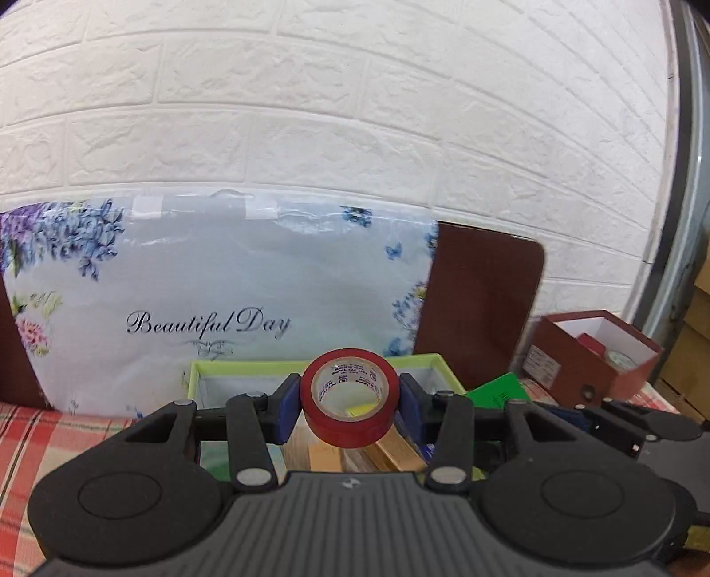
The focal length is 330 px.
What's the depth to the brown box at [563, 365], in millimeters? 443 millimeters
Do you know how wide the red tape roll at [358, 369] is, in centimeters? 4.2 centimeters
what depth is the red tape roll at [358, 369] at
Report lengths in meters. 0.154 meters
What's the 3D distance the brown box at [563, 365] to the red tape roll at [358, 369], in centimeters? 45.1 centimeters
